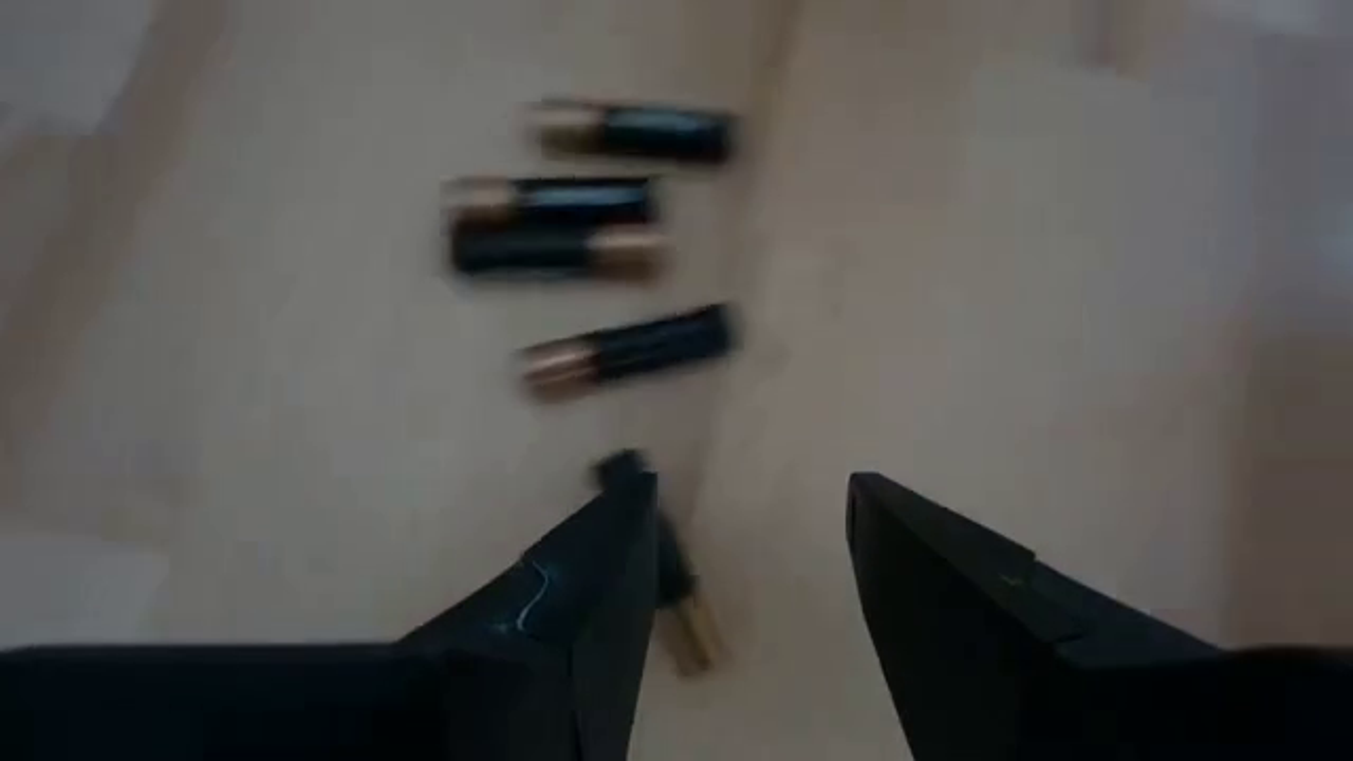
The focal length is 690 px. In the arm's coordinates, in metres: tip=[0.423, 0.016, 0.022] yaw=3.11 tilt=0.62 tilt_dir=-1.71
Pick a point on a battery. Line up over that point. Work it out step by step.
Battery: pixel (681, 614)
Going straight down, the gripper lands at: (722, 514)
Offset right in the image ≈ -0.008 m
Offset up in the image ≈ -0.018 m
Image right, in the arm's axes = (cos(yaw), sin(yaw)) = (cos(3.11), sin(3.11)) = (-1.000, 0.032)
Image up, in the arm's axes = (-sin(yaw), cos(yaw)) = (-0.032, -1.000)
Move = offset right · image right + offset up · image up = -0.008 · (-1.000, 0.032) + (-0.018) · (-0.032, -1.000) = (0.009, 0.018) m
Target = tip + move = (0.423, 0.016) + (0.009, 0.018) = (0.432, 0.034) m
Distance to move = √(0.009² + 0.018²) = 0.02012 m
Lined up before the move (within 0.02 m)? 0.02012 ≥ 0.02, so no
